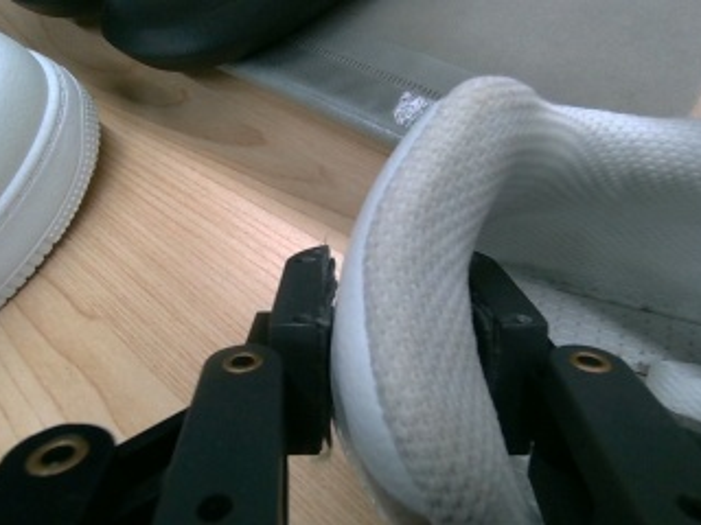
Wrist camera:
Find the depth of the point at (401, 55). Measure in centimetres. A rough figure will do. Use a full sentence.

From the viewpoint of this photo, the point at (401, 55) is 20 cm away.

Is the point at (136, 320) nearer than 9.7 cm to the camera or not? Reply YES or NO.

NO

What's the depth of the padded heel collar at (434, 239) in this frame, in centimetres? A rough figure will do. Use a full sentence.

The depth of the padded heel collar at (434, 239) is 7 cm.

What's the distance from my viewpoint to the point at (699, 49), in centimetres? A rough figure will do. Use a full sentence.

Along the camera's viewing axis, the point at (699, 49) is 17 cm out.

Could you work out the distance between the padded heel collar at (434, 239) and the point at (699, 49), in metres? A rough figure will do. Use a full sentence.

The distance from the padded heel collar at (434, 239) to the point at (699, 49) is 0.17 m.

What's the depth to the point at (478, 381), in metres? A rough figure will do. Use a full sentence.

Along the camera's viewing axis, the point at (478, 381) is 0.07 m out.

